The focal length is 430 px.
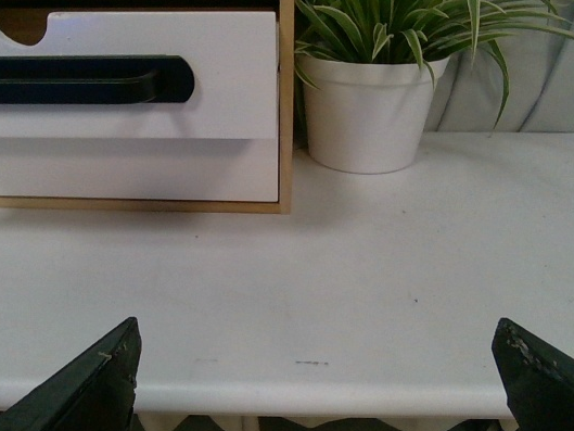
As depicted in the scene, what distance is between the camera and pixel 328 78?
474 mm

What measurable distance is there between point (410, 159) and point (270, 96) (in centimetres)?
31.5

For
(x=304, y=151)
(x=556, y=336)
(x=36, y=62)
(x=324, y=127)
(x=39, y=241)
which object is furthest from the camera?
(x=304, y=151)

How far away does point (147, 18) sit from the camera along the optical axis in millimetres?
266

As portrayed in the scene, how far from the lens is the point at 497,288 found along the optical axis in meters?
0.349

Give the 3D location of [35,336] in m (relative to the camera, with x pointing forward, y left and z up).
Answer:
(0.295, 0.178, -0.085)

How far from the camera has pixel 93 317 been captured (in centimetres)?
31.2

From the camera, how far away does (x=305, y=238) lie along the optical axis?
1.340ft

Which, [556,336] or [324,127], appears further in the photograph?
[324,127]

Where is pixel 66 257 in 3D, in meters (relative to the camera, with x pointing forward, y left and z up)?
(0.376, 0.196, -0.038)

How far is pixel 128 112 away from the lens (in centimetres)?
28.7

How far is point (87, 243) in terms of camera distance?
394 mm

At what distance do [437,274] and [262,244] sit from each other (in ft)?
0.507

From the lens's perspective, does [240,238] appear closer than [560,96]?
Yes

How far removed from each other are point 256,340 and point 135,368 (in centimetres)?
20.4

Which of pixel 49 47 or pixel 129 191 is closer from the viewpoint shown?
pixel 49 47

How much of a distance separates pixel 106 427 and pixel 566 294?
36.5 cm

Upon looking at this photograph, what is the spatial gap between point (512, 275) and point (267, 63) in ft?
0.865

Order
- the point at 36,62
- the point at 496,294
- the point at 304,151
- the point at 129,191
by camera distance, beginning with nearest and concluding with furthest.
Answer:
the point at 36,62, the point at 496,294, the point at 129,191, the point at 304,151

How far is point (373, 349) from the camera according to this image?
289 mm

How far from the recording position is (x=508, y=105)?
64.5 centimetres

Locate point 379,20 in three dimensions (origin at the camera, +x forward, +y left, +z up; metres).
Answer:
(0.465, -0.097, 0.206)

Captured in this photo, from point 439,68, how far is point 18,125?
16.22 inches
